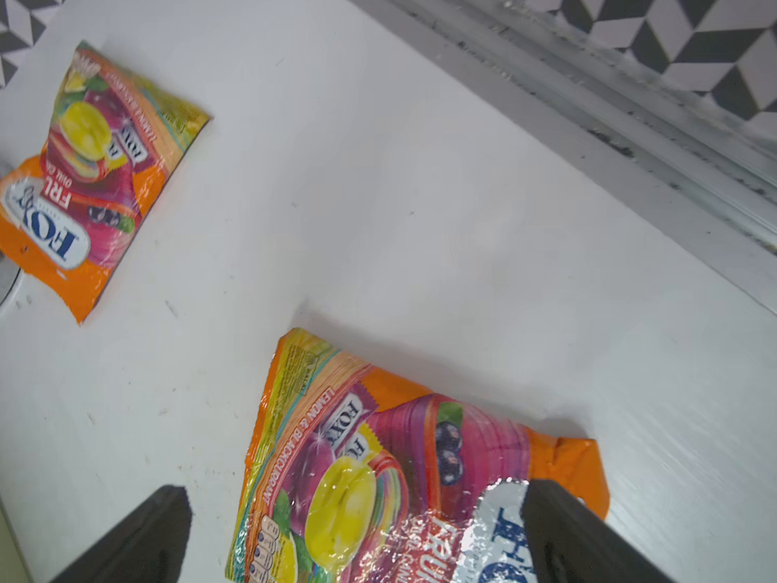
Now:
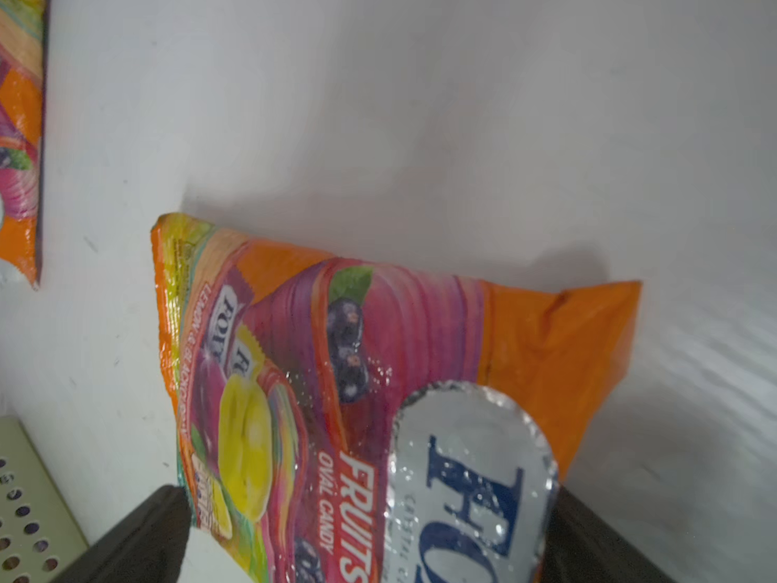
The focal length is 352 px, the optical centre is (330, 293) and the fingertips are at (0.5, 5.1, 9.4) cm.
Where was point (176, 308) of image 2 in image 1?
[281, 395]
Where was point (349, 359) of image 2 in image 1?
[449, 459]
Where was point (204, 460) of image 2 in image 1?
[284, 521]
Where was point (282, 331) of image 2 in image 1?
[400, 433]
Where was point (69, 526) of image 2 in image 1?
[20, 570]
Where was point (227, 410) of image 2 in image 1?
[329, 482]
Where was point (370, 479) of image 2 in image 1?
[452, 536]
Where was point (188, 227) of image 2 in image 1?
[309, 341]
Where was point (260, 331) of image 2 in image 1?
[381, 430]
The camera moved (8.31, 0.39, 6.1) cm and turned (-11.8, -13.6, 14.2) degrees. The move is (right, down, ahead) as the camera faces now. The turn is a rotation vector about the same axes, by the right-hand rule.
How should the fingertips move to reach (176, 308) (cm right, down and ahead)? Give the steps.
Same point in image 1: (281, 395)
Lens distortion: small
With the camera's turn undone = (281, 395) rotated by (11.8, 13.6, -14.2) degrees = (382, 319)
Parallax in x = 382 - 176 = 206 px
Pixels from centre = 382 - 330 = 52 px
Depth = (focal length × move right - pixels from centre × move ahead) / parallax = (352 × 8.31 - 52 × 6.1) / 206 = (2925.12 - 317.2) / 206 = 2607.92 / 206 = 12.7 cm
Right of the camera = (x - centre x) × depth / focal length = (176 - 330) × 12.7 / 352 = -5.6 cm
Down from the camera = (y - centre y) × depth / focal length = (308 - 293) × 12.7 / 352 = 0.5 cm
From the fingertips = (right, down, depth) - fingertips = (-5.6, 0.5, 12.7) - (0.5, 5.1, 9.4) = (-6.1, -4.6, 3.3) cm
If I closed now, would that point be between the fingertips? no
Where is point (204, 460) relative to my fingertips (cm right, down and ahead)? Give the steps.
Same point in image 1: (284, 521)
Lens distortion: small
With the camera's turn undone = (284, 521) rotated by (11.8, 13.6, -14.2) degrees = (412, 426)
Parallax in x = 412 - 204 = 208 px
Pixels from centre = 412 - 330 = 82 px
Depth = (focal length × move right - pixels from centre × move ahead) / parallax = (352 × 8.31 - 82 × 6.1) / 208 = (2925.12 - 500.2) / 208 = 2424.92 / 208 = 11.7 cm
Right of the camera ≈ -4.2 cm
Down from the camera ≈ 5.2 cm
From the fingertips = (right, down, depth) - fingertips = (-4.2, 5.2, 11.7) - (0.5, 5.1, 9.4) = (-4.7, 0.1, 2.3) cm
If I closed now, would that point be between the fingertips? no
